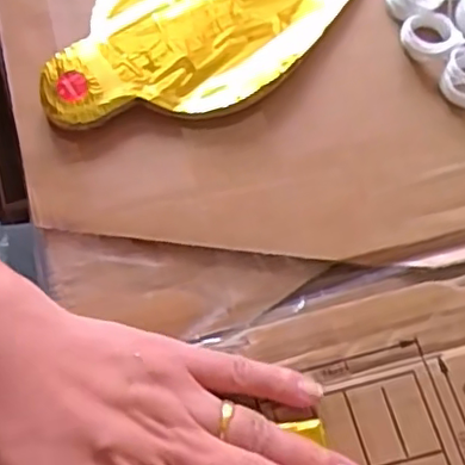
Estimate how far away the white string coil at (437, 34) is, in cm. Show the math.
Edge pixels: (410, 16), (447, 59)
Physical size ≈ 2.8 cm
Apparent size = √((447 - 410)² + (59 - 16)²) = 57 px
Focal length ≈ 710 px
Depth = focal length × physical size / apparent size = 710 × 2.8 / 57 = 34.9 cm
